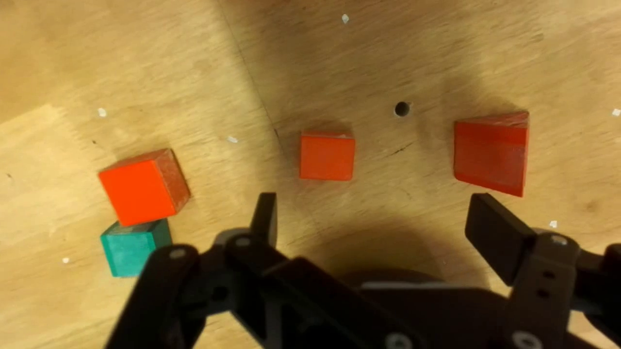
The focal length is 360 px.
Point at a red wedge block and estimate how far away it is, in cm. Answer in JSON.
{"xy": [492, 152], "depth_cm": 20.6}
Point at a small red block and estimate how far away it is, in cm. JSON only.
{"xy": [327, 156], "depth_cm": 21.5}
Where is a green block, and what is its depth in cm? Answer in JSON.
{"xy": [130, 249], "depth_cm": 22.9}
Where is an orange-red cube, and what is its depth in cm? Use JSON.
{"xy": [138, 191], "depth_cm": 21.2}
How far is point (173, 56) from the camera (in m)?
0.213
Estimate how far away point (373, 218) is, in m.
0.249
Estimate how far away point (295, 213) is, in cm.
24.7
